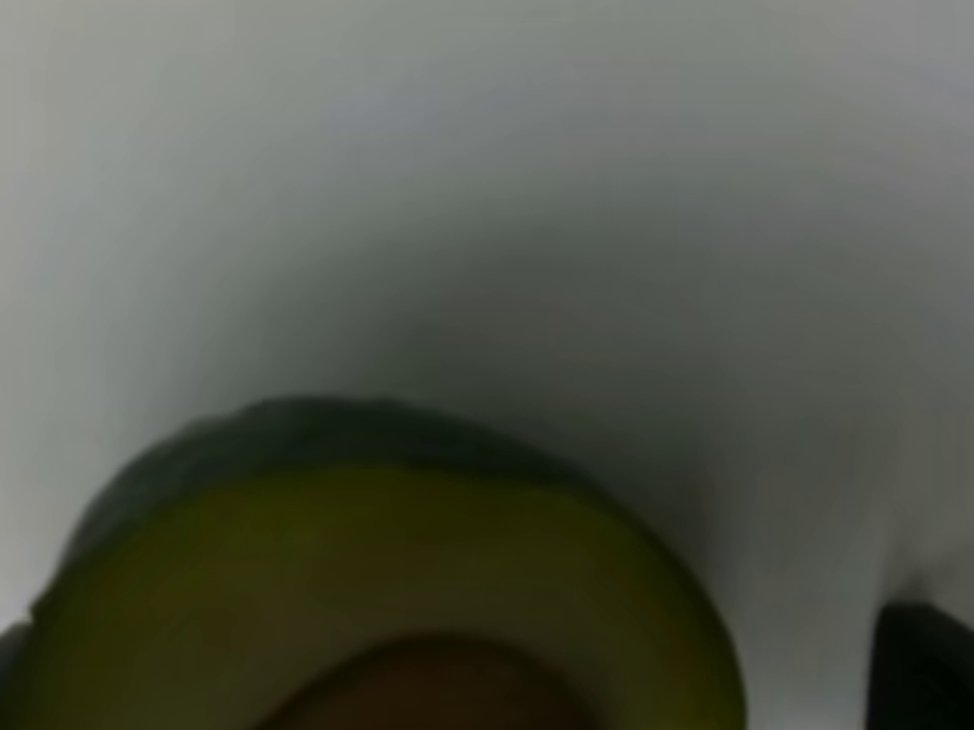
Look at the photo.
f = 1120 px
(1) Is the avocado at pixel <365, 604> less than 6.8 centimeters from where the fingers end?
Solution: Yes
